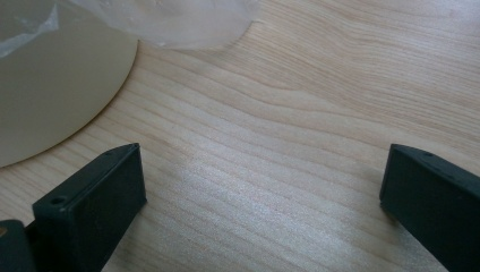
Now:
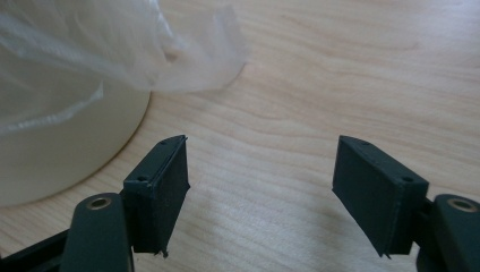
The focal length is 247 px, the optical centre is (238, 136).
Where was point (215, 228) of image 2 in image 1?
[210, 214]
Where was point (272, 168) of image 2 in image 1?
[280, 146]
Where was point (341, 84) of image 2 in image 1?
[364, 53]
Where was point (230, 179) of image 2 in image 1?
[229, 157]
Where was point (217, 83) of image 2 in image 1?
[218, 42]
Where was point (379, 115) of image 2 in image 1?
[408, 91]
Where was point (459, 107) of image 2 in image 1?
out of view
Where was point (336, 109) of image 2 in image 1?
[358, 81]
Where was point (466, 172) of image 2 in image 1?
out of view
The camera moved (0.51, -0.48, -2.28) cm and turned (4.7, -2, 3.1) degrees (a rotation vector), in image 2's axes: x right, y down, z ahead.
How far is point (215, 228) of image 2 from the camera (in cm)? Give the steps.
In image 1: (210, 214)
Lens distortion: small
With the camera's turn undone = (210, 214) rotated by (-4.7, 2, -3.1) degrees = (223, 238)
Parallax in y = 238 - 228 = 10 px
Pixels from centre = 238 - 136 = 102 px
Depth = (focal length * move down - pixels from centre * move ahead) / parallax = (247 * (-0.48) - 102 * (-2.28)) / 10 = (-118.56 - (-232.56)) / 10 = 114 / 10 = 11.4 cm
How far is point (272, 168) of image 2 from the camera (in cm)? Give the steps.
In image 1: (280, 146)
Lens distortion: small
With the camera's turn undone = (280, 146) rotated by (-4.7, 2, -3.1) degrees = (290, 164)
Parallax in x = 290 - 272 = 18 px
Pixels from centre = 290 - 238 = 52 px
Depth = (focal length * move right - pixels from centre * move ahead) / parallax = (247 * 0.51 - 52 * (-2.28)) / 18 = (125.97 - (-118.56)) / 18 = 244.53 / 18 = 13.6 cm
